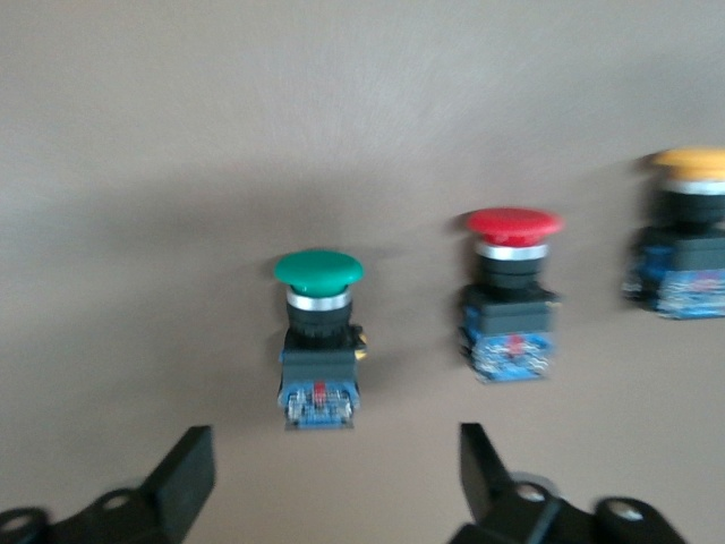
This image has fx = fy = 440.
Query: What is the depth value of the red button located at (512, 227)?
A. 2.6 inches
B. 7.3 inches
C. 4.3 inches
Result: B
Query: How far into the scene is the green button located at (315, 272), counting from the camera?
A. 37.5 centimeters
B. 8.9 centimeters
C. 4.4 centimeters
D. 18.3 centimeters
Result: D
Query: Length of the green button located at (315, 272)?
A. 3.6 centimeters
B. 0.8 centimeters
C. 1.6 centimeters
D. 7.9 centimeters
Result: A
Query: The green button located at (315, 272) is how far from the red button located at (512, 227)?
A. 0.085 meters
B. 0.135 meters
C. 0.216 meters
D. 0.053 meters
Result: A
